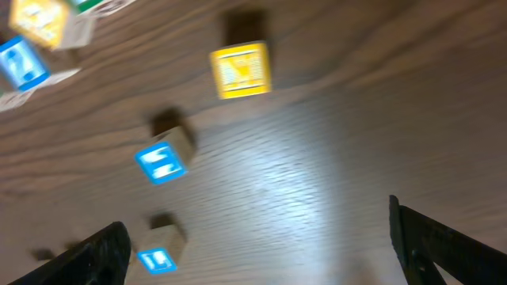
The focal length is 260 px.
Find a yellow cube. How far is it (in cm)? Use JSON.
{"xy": [240, 62], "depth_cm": 15.6}
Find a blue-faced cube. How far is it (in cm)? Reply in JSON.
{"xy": [162, 159], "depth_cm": 19.2}
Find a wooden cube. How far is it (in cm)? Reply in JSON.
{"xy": [44, 20], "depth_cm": 15.8}
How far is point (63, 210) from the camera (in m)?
0.27
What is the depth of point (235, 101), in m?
0.20
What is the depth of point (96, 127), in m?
0.22
